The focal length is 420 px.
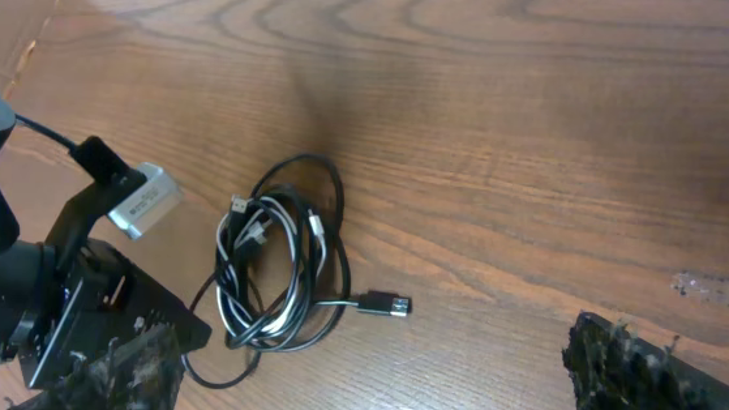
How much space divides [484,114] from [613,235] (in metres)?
0.132

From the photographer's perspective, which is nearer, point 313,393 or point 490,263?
point 490,263

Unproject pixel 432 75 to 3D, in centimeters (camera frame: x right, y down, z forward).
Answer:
(6.0, -11.5, 37.6)

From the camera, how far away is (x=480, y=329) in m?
0.294

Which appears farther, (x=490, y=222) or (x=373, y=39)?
(x=373, y=39)

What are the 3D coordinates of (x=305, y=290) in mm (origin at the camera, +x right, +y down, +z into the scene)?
(-47, 69, 340)

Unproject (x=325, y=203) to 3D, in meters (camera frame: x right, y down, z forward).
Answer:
(-0.036, -0.002, 0.385)

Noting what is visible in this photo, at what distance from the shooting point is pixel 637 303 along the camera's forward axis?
259mm

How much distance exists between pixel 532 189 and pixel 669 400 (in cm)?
26.0

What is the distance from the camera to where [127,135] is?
56.5cm

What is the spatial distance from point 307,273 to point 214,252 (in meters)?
0.136

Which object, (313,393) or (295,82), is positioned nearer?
(313,393)

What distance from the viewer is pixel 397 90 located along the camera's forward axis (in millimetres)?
388

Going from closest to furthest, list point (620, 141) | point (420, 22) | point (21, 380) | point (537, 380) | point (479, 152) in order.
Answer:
point (537, 380)
point (620, 141)
point (479, 152)
point (420, 22)
point (21, 380)

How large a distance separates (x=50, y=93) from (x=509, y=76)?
29.72 inches

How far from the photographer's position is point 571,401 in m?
0.258

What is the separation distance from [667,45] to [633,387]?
31.6cm

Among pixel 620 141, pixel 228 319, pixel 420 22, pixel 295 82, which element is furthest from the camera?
pixel 295 82

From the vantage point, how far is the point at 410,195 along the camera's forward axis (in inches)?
13.79

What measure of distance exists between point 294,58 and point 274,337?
29.3cm

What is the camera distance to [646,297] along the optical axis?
0.258m

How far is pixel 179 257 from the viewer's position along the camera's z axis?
450mm

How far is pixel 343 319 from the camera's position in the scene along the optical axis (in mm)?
344
